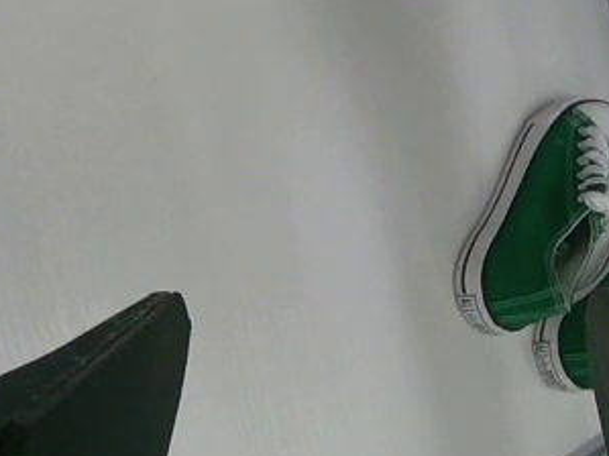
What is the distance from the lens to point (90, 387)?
105 mm

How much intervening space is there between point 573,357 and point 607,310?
1.549ft

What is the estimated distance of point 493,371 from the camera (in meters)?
0.558

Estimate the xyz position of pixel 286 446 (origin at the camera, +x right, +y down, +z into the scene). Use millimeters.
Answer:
(-9, 119, 439)

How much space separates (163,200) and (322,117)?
12.8cm

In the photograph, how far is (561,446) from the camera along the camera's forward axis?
0.590m

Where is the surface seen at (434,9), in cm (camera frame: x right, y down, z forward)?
(9.9, -16.6, 59.2)

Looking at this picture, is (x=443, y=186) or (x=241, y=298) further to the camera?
(x=443, y=186)

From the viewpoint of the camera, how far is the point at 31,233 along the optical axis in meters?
0.377

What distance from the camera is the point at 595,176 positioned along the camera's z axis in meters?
0.572

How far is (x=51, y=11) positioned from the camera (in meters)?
0.402

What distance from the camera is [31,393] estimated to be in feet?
0.320

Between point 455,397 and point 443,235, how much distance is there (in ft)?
0.364

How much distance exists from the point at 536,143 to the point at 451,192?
98 millimetres

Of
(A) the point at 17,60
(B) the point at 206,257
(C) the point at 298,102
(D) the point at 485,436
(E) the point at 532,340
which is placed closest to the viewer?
(A) the point at 17,60

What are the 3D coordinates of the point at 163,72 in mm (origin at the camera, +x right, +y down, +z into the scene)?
(-75, -84, 436)

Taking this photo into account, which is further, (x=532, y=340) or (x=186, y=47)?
(x=532, y=340)

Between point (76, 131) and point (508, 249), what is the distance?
29.3 centimetres

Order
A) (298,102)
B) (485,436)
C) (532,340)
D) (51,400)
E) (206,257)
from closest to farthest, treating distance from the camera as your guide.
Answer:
(51,400), (206,257), (298,102), (485,436), (532,340)

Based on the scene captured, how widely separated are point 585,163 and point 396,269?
0.183m

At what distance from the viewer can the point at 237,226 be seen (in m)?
0.446

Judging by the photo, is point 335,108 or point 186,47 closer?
point 186,47

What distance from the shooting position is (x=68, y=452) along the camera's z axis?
9.8 centimetres
